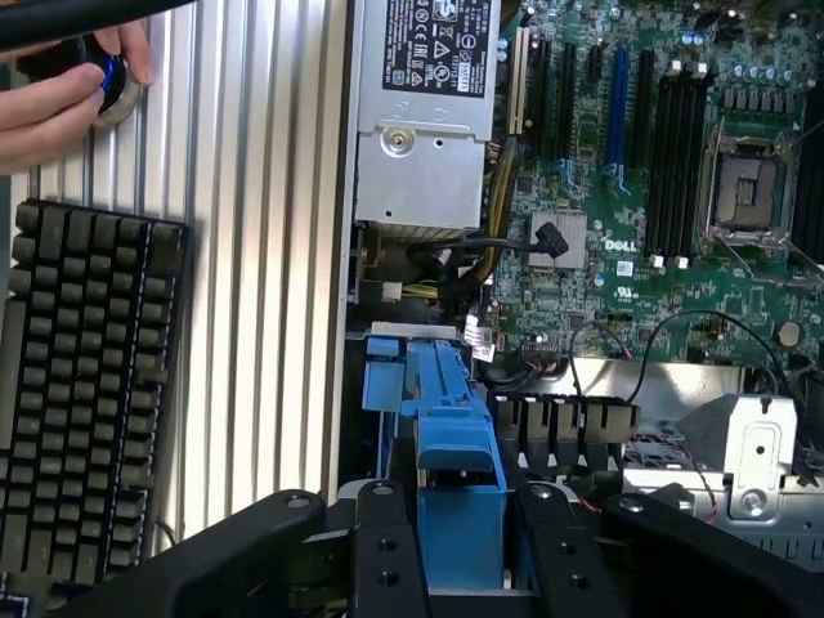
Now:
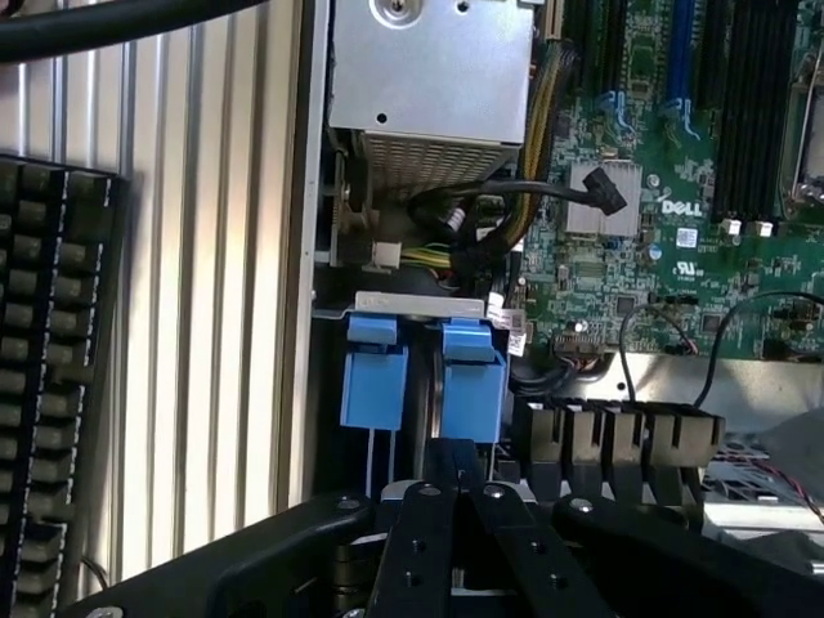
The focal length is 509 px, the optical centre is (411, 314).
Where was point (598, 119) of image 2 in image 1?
[554, 177]
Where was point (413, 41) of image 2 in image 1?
[408, 165]
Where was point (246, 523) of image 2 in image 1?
[282, 493]
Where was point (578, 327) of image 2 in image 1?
[539, 339]
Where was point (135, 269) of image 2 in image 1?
[196, 294]
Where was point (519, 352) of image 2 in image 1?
[489, 359]
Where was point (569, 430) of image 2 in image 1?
[525, 416]
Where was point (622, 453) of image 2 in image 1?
[564, 433]
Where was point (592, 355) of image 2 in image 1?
[551, 360]
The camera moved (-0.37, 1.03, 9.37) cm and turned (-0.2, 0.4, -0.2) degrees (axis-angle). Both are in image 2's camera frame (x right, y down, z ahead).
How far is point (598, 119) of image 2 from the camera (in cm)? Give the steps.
Match in image 1: (554, 177)
Lens distortion: small
Without the rotation = (554, 177) rotated by (0.2, -0.4, 0.2) degrees = (551, 176)
Disparity in y = 176 - 119 = 57 px
Pixels from centre = 176 - 314 = -138 px
Depth = (focal length × move down - pixels from centre × move ahead) / disparity = (509 × 1.03 - (-138) × 9.37) / 57 = (524.27 - (-1293.06)) / 57 = 1817.33 / 57 = 31.9 cm
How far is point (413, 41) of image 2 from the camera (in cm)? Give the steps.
Match in image 1: (408, 165)
Lens distortion: small
Without the rotation = (408, 165) rotated by (0.2, -0.4, 0.2) degrees = (405, 163)
Disparity in y = 163 - 41 = 122 px
Pixels from centre = 163 - 314 = -151 px
Depth = (focal length × move down - pixels from centre × move ahead) / disparity = (509 × 1.03 - (-151) × 9.37) / 122 = (524.27 - (-1414.87)) / 122 = 1939.14 / 122 = 15.9 cm
